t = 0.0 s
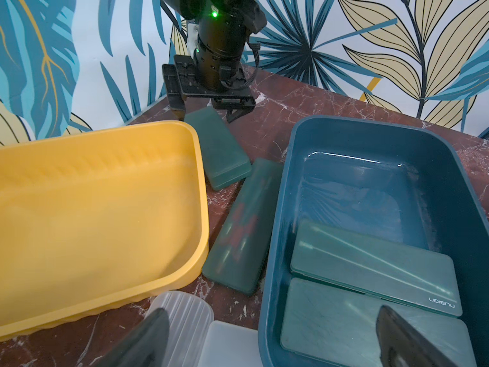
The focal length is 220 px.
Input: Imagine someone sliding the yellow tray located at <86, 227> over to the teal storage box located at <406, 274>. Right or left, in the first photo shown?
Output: Right.
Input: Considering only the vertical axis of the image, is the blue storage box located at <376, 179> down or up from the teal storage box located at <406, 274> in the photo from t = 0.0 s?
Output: Up.
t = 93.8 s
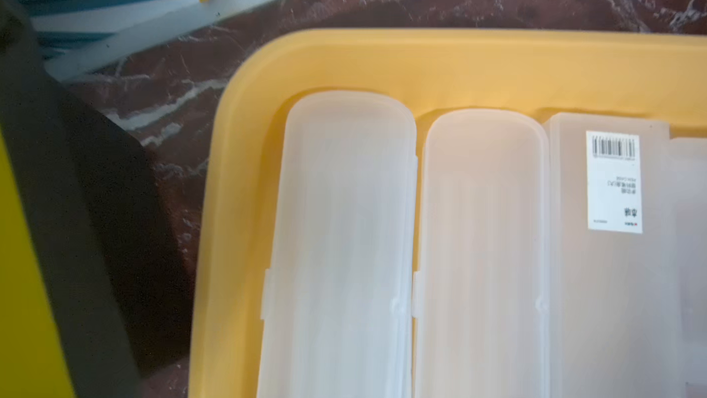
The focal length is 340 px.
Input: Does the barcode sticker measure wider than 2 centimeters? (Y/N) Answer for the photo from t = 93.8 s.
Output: Y.
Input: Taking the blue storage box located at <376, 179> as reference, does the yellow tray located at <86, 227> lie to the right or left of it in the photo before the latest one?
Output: Left.
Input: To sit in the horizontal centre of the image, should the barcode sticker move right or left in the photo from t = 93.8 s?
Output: Left.
